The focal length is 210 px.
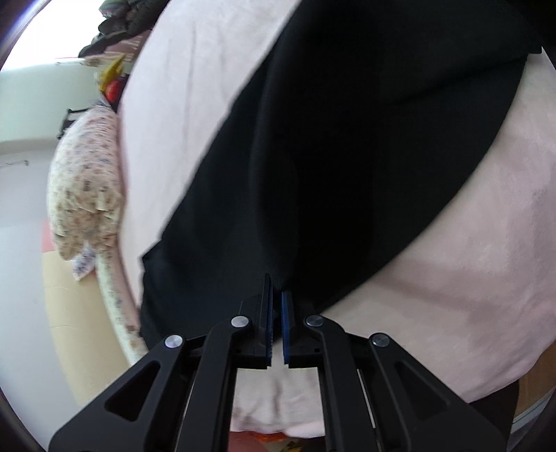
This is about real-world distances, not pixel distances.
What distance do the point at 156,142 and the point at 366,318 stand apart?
1.382 feet

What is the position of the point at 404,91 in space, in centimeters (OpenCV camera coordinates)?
(7.4, -7.8, 8.8)

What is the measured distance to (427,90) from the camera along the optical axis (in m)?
0.079

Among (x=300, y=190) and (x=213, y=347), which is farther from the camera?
(x=300, y=190)

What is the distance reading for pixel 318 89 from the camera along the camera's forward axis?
0.344ft

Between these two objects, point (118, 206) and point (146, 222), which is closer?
point (146, 222)

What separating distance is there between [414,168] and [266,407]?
0.295 meters

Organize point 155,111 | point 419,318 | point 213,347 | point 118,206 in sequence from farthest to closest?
1. point 118,206
2. point 155,111
3. point 419,318
4. point 213,347

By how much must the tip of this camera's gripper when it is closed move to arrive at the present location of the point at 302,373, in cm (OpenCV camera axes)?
(2.2, 9.7, 3.2)

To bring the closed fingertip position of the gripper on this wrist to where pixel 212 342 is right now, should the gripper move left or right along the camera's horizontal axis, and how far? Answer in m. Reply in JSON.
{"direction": "left", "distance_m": 0.024}

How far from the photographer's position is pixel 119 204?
1.998 feet

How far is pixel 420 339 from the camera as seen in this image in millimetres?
92

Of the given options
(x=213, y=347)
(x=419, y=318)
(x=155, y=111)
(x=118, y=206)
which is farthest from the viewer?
(x=118, y=206)

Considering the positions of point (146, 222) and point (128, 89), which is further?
point (128, 89)

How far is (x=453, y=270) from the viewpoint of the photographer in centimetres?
7.9

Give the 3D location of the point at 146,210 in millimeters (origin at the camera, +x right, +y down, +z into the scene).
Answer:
(-289, -37, 411)

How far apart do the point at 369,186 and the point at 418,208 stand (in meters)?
0.031

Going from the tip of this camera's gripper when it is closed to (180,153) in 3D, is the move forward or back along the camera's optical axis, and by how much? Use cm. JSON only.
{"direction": "forward", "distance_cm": 13.8}

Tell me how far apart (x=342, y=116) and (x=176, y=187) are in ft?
0.822

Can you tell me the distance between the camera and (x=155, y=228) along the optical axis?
372 millimetres

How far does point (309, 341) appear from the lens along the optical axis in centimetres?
7.2

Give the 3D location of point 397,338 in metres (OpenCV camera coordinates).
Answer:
(0.074, 0.068, 0.102)

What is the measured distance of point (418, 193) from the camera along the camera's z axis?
0.096 m

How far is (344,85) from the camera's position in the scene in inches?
4.08

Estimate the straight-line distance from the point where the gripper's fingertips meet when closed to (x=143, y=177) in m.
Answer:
0.443

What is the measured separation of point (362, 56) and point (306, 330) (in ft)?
0.501

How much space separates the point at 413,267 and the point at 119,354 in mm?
1126
